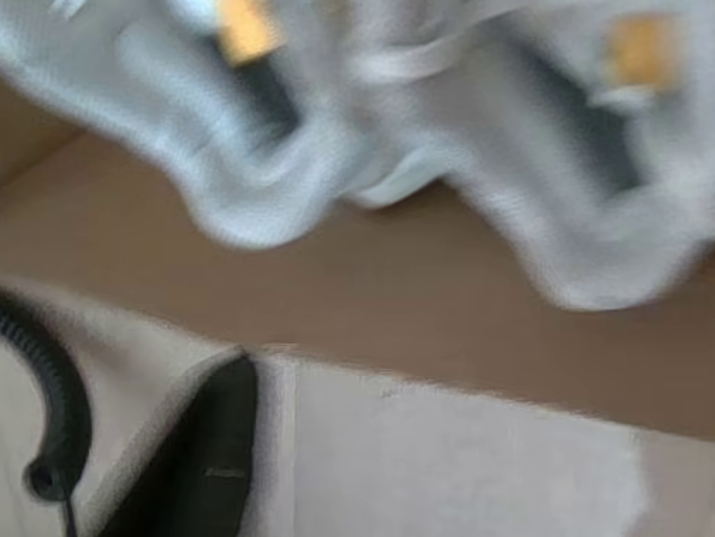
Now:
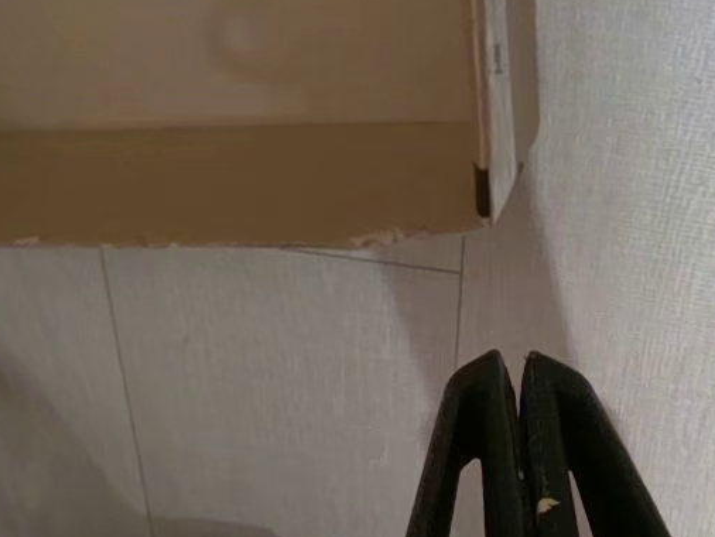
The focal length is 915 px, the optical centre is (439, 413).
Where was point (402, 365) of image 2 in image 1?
[642, 471]
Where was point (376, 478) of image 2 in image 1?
out of view
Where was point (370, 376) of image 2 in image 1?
[609, 473]
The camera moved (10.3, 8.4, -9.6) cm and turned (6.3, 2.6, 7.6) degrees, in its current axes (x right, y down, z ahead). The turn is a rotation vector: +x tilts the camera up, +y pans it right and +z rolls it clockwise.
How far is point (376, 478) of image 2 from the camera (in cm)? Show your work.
Match in image 1: out of view, so can't triangulate
Estimated depth ≈ 55.1 cm
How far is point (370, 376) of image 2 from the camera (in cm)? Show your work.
Match in image 1: (609, 473)
Lens distortion: small
With the camera's turn undone = (609, 473) rotated by (-6.3, -2.6, -7.6) degrees = (581, 554)
Disparity in x = 581 - 370 = 211 px
Pixels from centre = 581 - 439 = 142 px
Depth = (focal length * move right - pixels from centre * move ahead) / disparity = (915 * 10.3 - 142 * (-9.6)) / 211 = (9424.5 - (-1363.2)) / 211 = 10787.7 / 211 = 51.1 cm
